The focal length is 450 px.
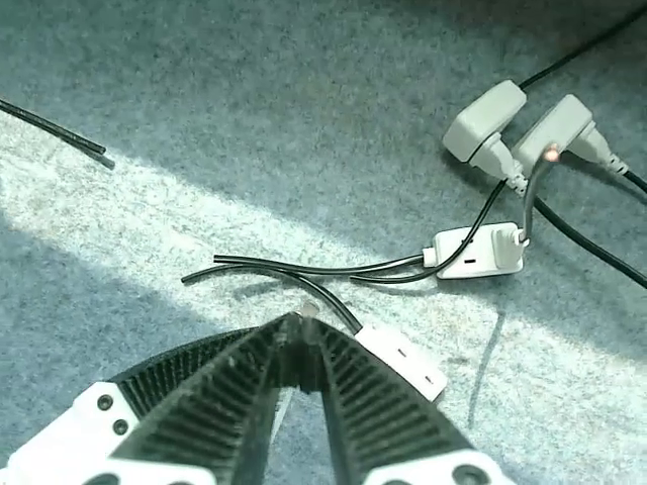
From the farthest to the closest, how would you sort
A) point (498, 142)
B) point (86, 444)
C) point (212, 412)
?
point (498, 142) > point (86, 444) > point (212, 412)

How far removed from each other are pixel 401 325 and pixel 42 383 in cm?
22.9

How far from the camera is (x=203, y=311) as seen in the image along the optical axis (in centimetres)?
29.0

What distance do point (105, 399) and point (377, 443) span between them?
0.402ft

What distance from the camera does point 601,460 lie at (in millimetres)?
272

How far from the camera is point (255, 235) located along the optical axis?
294 millimetres

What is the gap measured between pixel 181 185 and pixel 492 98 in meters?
0.201

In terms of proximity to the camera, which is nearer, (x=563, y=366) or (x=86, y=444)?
(x=86, y=444)

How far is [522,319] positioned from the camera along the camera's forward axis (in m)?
0.283

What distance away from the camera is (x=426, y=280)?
288mm

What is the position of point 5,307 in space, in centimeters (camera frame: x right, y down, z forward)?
(-21.3, 4.2, 29.4)

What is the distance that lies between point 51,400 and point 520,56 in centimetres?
37.3

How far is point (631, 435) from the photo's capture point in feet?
0.896

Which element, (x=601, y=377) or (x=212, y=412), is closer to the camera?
(x=212, y=412)

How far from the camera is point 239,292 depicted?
291mm

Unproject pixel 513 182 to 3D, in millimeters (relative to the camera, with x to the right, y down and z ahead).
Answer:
(103, -35, 266)

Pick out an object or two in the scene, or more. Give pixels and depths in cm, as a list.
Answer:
- flat white socket (403, 360): 28.0 cm

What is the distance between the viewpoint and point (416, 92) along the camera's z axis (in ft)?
0.991
